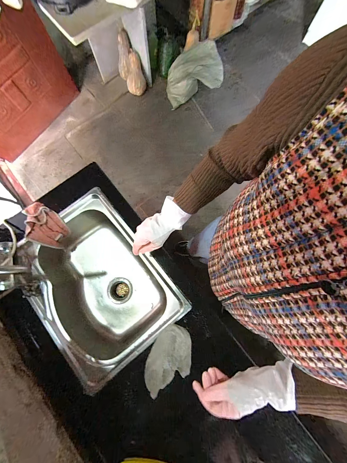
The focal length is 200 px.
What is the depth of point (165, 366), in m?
0.62
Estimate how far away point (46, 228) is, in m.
0.72
